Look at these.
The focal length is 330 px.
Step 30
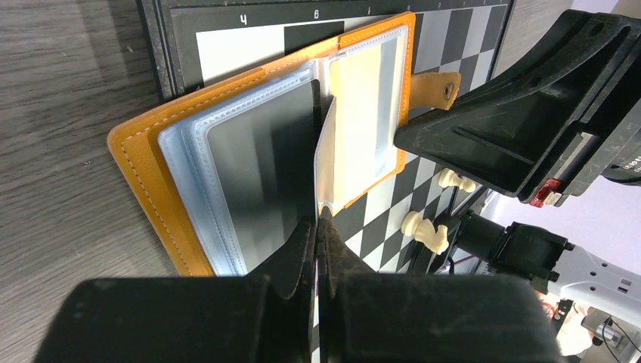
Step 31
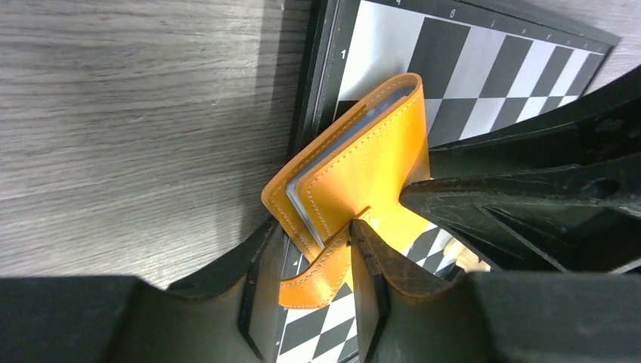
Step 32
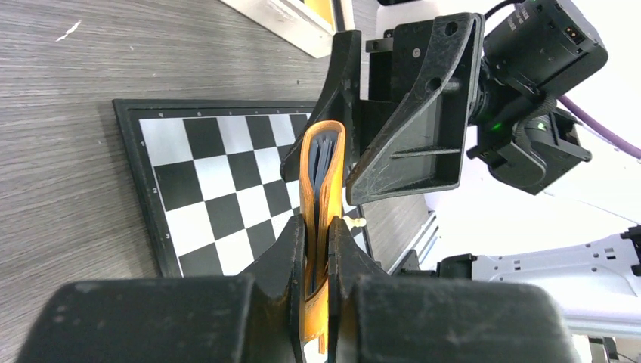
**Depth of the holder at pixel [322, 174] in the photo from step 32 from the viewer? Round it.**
Its depth is about 15 cm.

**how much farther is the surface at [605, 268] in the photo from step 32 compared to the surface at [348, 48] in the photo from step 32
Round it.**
Around 15 cm deeper.

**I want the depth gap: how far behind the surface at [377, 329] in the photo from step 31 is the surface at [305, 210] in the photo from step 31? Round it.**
That's about 5 cm.

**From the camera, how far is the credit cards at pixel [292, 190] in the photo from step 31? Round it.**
It's roughly 12 cm from the lens.

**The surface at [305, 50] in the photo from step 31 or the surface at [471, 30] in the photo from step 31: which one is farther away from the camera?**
Probably the surface at [471, 30] in the photo from step 31.

